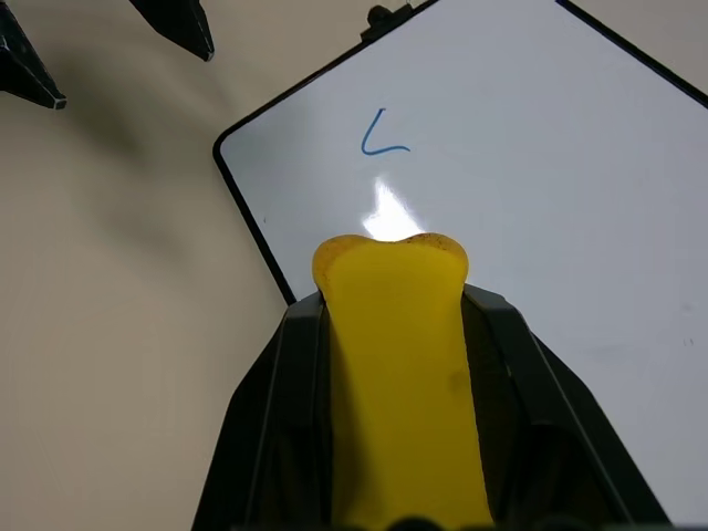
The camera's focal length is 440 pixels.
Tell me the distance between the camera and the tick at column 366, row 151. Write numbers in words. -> Twenty-two centimetres.
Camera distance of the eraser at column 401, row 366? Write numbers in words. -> Eight centimetres.
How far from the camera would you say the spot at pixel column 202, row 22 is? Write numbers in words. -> Sixteen centimetres.
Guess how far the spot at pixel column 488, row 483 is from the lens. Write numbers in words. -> Eight centimetres.
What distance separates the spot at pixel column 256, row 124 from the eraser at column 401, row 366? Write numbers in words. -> Eighteen centimetres.
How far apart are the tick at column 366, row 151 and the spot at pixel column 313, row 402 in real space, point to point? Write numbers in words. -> Seventeen centimetres.
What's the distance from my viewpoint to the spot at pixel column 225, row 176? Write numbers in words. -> Twenty-three centimetres.
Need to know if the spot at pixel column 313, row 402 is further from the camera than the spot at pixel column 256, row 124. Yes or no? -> No.
